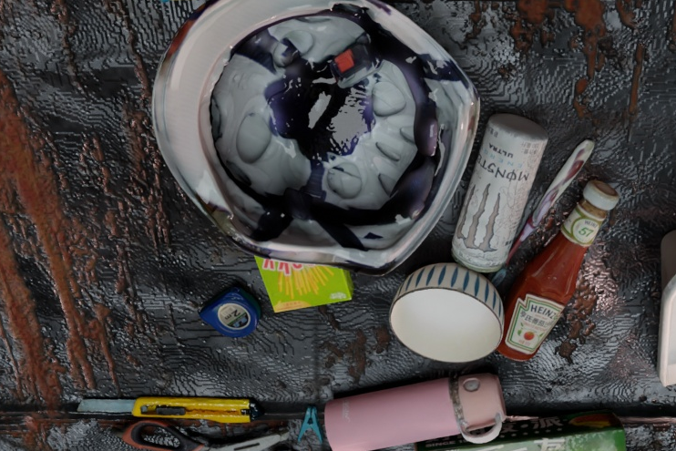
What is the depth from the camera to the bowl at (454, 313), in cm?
85.8
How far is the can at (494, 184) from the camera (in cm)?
80.2
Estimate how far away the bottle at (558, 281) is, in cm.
84.9
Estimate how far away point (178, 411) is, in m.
0.964
